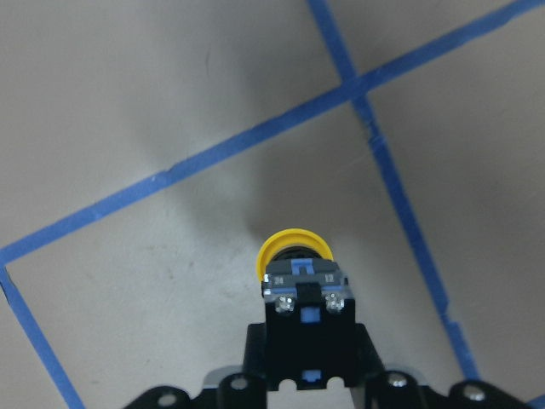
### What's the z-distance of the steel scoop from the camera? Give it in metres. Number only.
Not visible

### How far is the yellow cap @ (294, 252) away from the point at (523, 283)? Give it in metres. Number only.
0.162

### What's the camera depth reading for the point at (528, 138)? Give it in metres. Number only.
0.236

